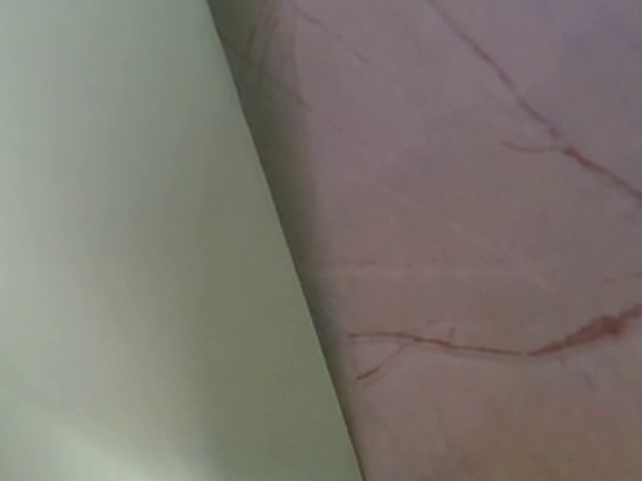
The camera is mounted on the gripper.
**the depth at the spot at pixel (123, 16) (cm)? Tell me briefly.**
That's 7.3cm.

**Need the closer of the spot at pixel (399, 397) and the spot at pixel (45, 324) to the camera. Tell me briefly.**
The spot at pixel (399, 397) is closer to the camera.

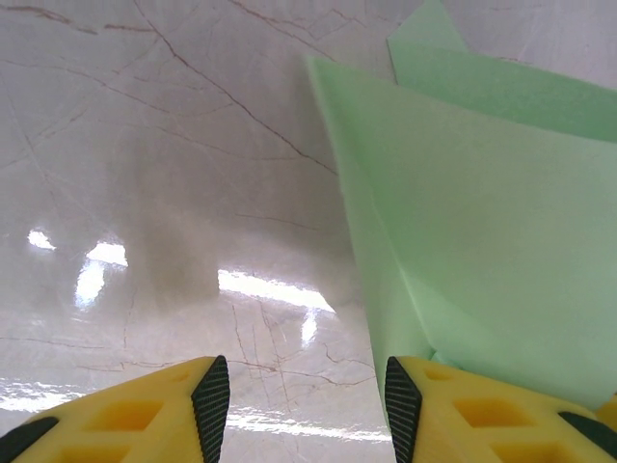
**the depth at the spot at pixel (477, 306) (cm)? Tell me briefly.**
That's 13.4cm.

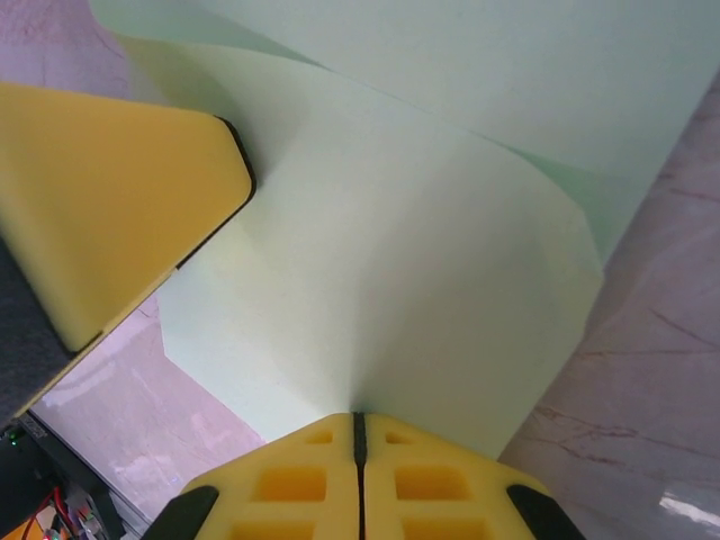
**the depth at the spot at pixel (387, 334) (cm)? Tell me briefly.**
That's 7.9cm.

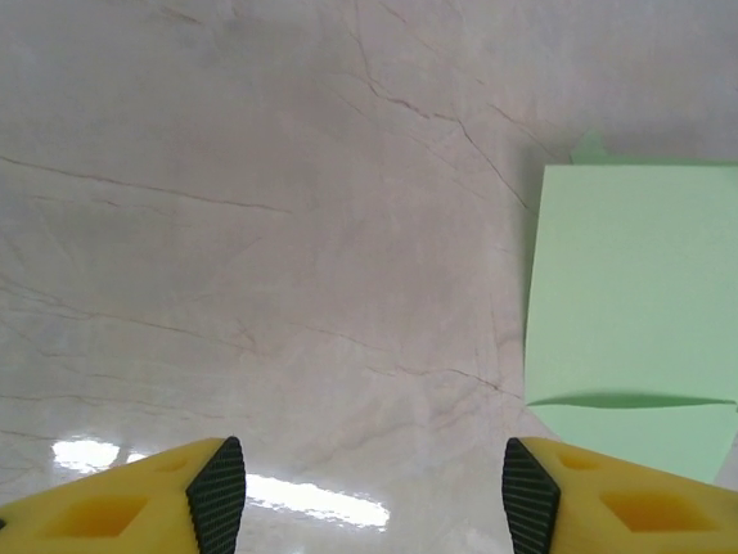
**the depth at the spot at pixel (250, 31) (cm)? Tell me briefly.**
That's 14.7cm.

